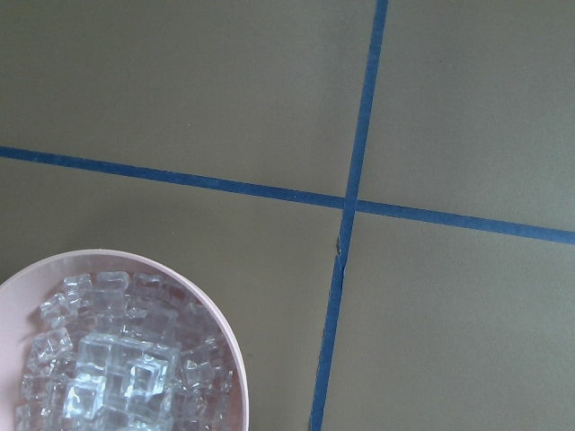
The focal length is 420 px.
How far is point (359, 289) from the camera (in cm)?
34.9
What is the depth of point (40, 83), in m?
0.389
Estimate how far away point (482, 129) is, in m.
0.352
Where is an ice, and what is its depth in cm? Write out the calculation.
Location: (84, 397)
Edges: (67, 394), (103, 400)
Size in pixels = √((103 − 67)² + (400 − 394)²) = 36 px
True size ≈ 2.8 cm
Distance from the camera = focal length × true size ÷ size in pixels = 420 × 2.8 ÷ 36 = 32.7 cm
